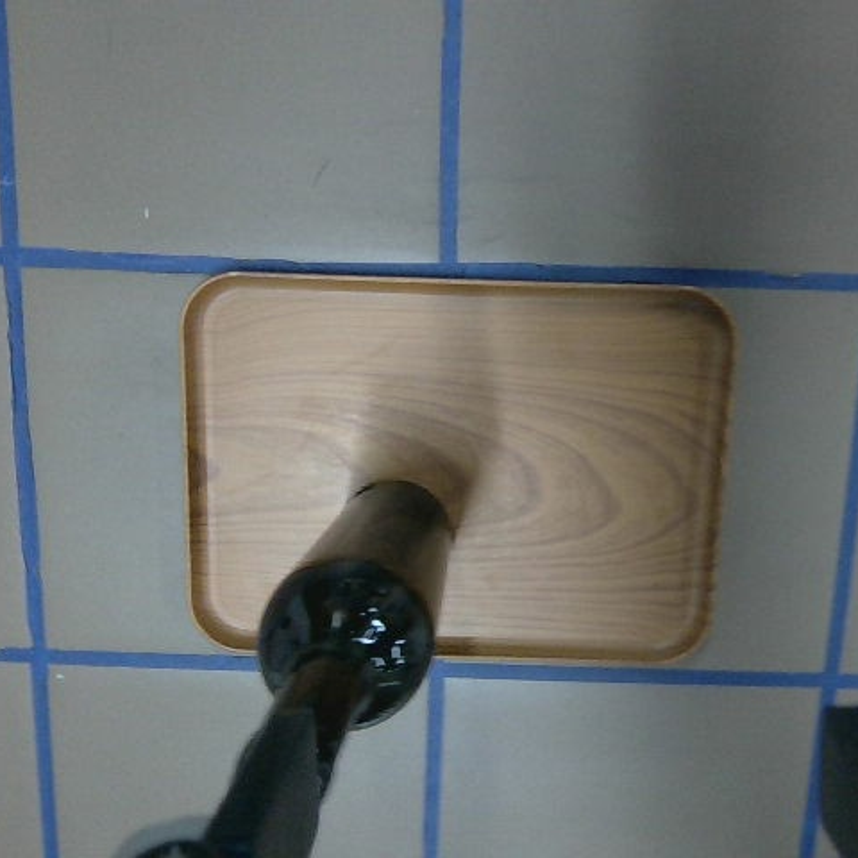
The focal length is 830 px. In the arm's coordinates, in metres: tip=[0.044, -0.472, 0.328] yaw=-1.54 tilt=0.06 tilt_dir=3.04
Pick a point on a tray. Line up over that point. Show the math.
Tray: at (558, 412)
Going straight down, the gripper lands at: (524, 438)
Error right in the image ≈ 0.020 m
Error up in the image ≈ 0.015 m
Image right, in the arm's axes = (cos(yaw), sin(yaw)) = (cos(-1.54), sin(-1.54)) = (0.031, -1.000)
Image up, in the arm's axes = (-sin(yaw), cos(yaw)) = (1.000, 0.031)
Move = error right × image right + error up × image up = 0.020 × (0.031, -1.000) + 0.015 × (1.000, 0.031) = (0.016, -0.020) m
New position = tip + move = (0.044, -0.472) + (0.016, -0.020) = (0.060, -0.492) m
Length of the move = √(0.016² + (-0.020)²) = 0.026 m
Already lined up (within 0.02 m)? 0.026 ≥ 0.02, so no
